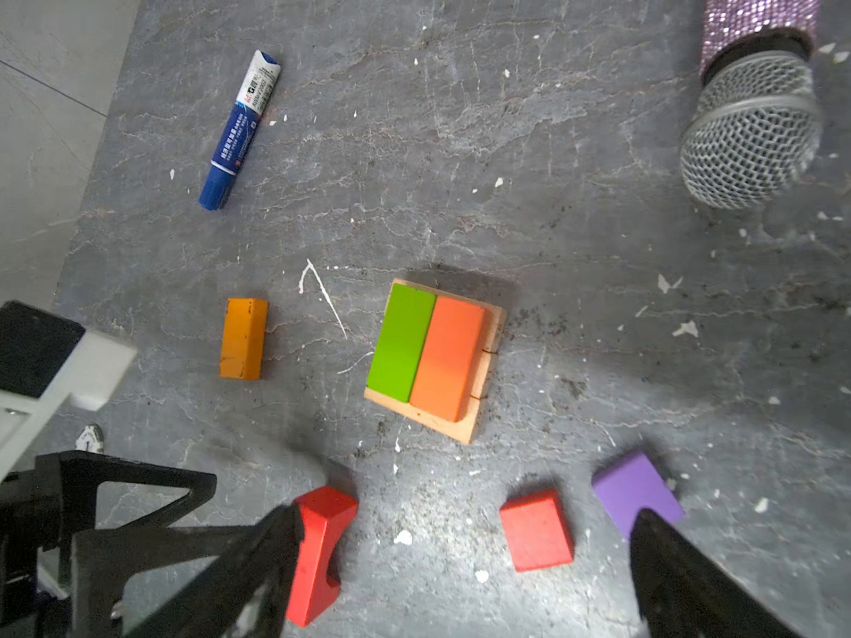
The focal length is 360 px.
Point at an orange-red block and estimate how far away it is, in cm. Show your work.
Position in the image: (452, 346)
Endpoints: (422, 352), (473, 365)
Span in pixels = √((473 - 422)² + (365 - 352)²) = 53 px
Real span ≈ 3.0 cm
Distance = focal length × real span / span in pixels = 360 × 3.0 / 53 = 20.4 cm
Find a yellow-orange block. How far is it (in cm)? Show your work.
Position in the image: (247, 311)
Endpoints: (223, 336), (263, 341)
Span in pixels = √((263 - 223)² + (341 - 336)²) = 40 px
Real span ≈ 3.0 cm
Distance = focal length × real span / span in pixels = 360 × 3.0 / 40 = 27.0 cm
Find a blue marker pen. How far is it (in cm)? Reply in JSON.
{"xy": [265, 69], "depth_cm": 29.5}
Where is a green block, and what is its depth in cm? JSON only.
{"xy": [410, 304], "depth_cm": 20.6}
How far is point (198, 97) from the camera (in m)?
0.347
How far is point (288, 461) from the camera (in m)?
0.260
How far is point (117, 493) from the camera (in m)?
0.322
